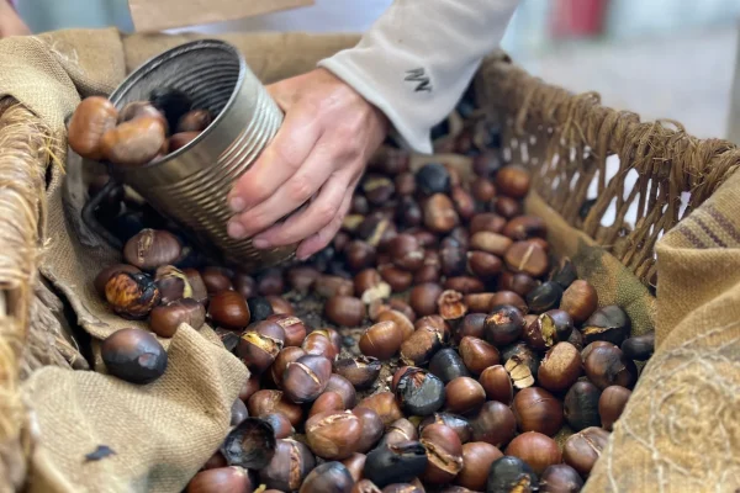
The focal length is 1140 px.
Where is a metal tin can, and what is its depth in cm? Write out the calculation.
Location: (211, 150)
Opposite edges: (194, 42), (223, 259)
Apparent size = √((223 - 194)² + (259 - 42)²) = 219 px
True size ≈ 11.4 cm
Distance = focal length × true size / apparent size = 1140 × 11.4 / 219 = 59.3 cm
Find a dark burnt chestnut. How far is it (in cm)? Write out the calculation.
Location: (133, 355)
Opposite edges: (101, 344), (165, 367)
Apparent size = √((165 - 101)² + (367 - 344)²) = 68 px
True size ≈ 3.1 cm
Distance = focal length × true size / apparent size = 1140 × 3.1 / 68 = 52.0 cm
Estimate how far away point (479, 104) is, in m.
0.802
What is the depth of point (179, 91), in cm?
63.5
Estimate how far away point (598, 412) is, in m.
0.554
